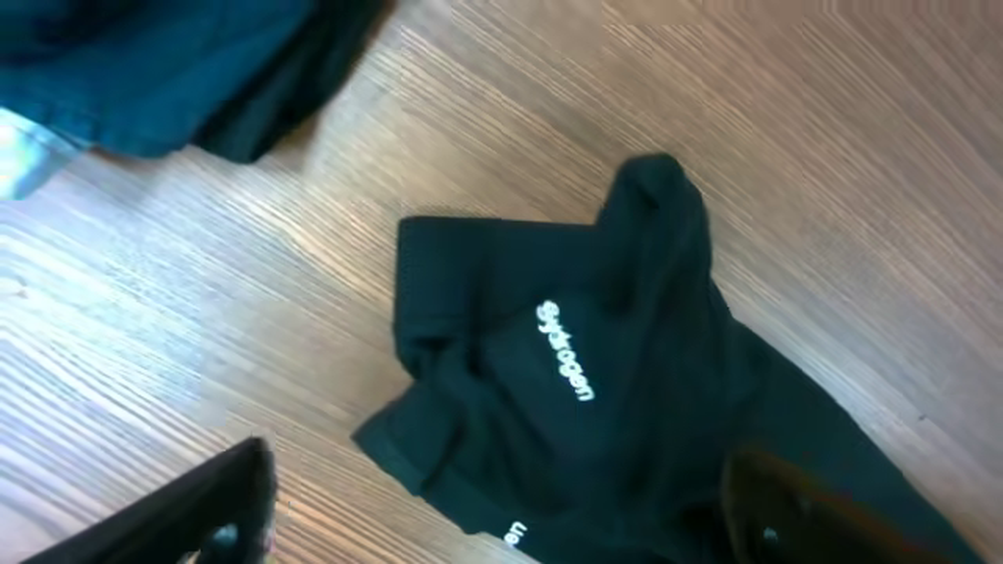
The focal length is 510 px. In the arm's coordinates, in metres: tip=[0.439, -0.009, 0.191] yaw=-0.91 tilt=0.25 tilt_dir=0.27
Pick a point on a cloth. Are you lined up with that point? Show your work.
Cloth: pixel (593, 390)
Going straight down, the gripper lands at: (467, 266)
Error right in the image ≈ 0.064 m
Error up in the image ≈ -0.060 m
Image right, in the arm's axes = (cos(yaw), sin(yaw)) = (cos(-0.91), sin(-0.91)) = (0.614, -0.790)
Image up, in the arm's axes = (-sin(yaw), cos(yaw)) = (0.790, 0.614)
Move = error right · image right + error up · image up = 0.064 · (0.614, -0.790) + (-0.060) · (0.790, 0.614) = (-0.008, -0.087) m
Target = tip + move = (0.439, -0.009) + (-0.008, -0.087) = (0.431, -0.096) m
Length of the move = √((-0.008)² + (-0.087)²) = 0.087 m
Lined up (within 0.02 m)? 0.087 ≥ 0.02, so no
